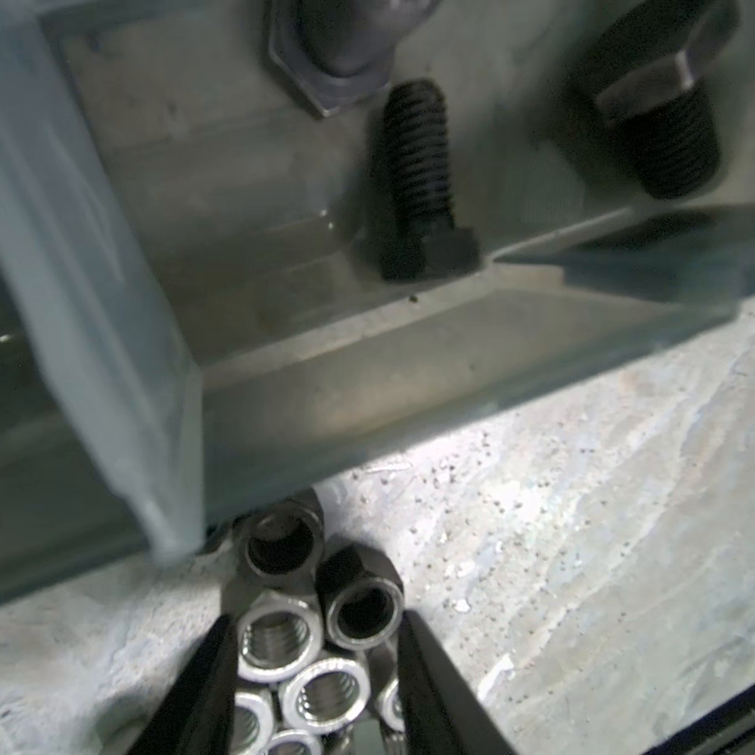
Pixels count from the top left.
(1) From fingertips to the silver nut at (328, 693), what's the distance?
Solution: 31 millimeters
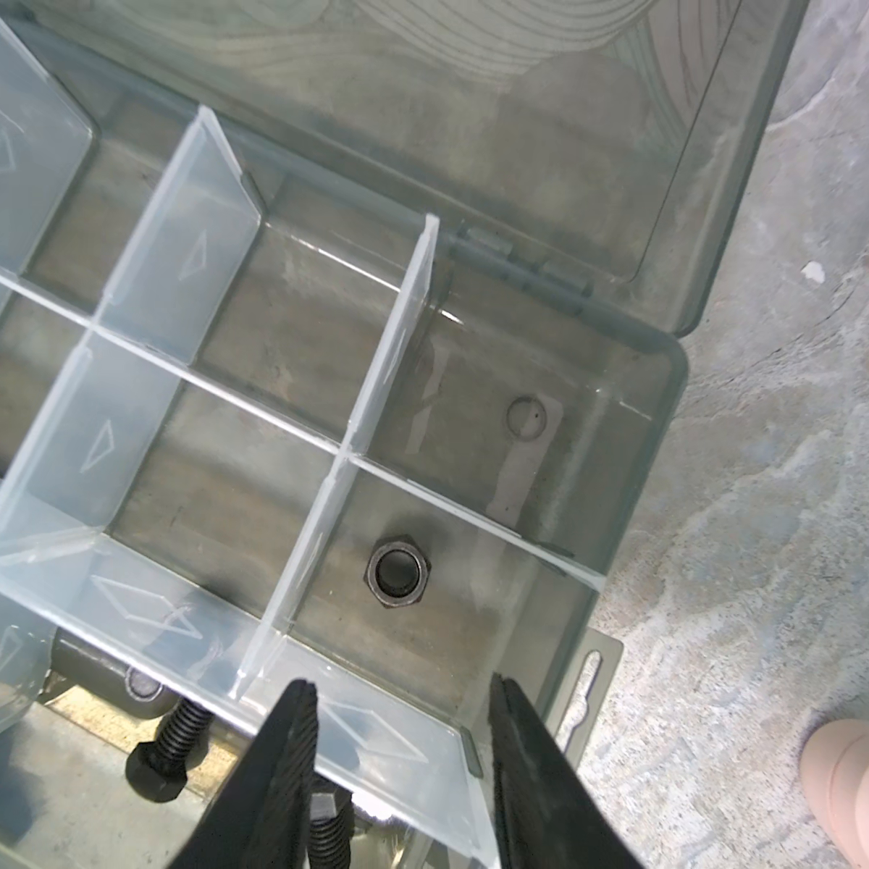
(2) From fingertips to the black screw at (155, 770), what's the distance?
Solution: 109 millimeters
